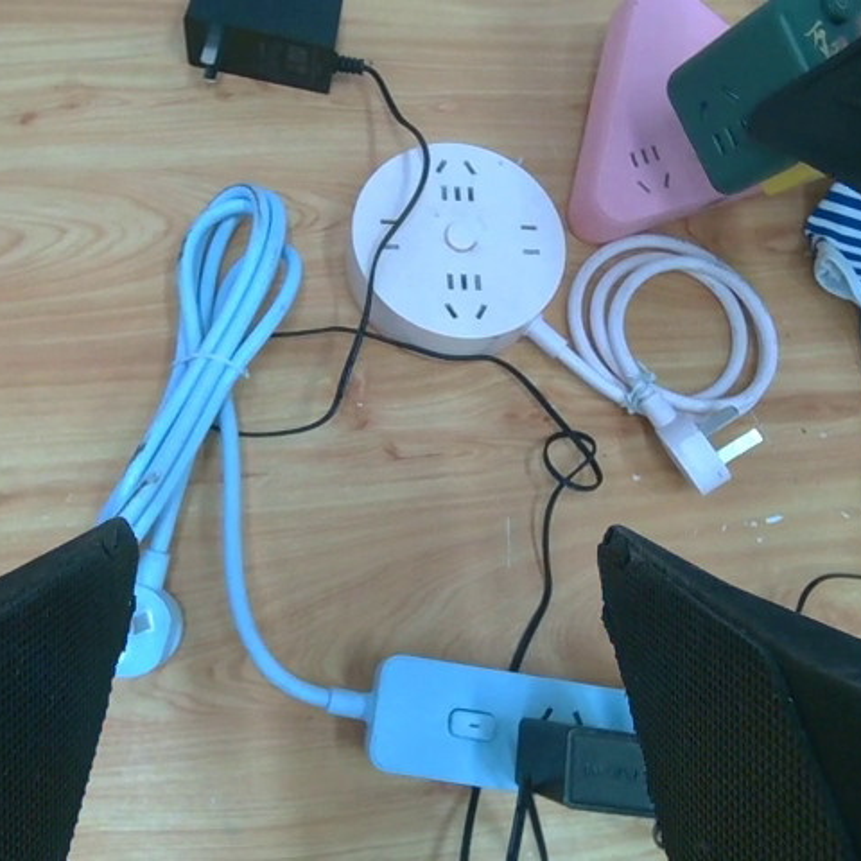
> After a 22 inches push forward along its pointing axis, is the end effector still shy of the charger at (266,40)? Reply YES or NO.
NO
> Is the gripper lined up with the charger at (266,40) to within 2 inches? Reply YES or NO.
NO
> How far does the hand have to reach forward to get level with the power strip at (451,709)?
1.2 inches
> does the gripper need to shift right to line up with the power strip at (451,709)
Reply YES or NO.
YES
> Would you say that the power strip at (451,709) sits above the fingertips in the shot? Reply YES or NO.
NO
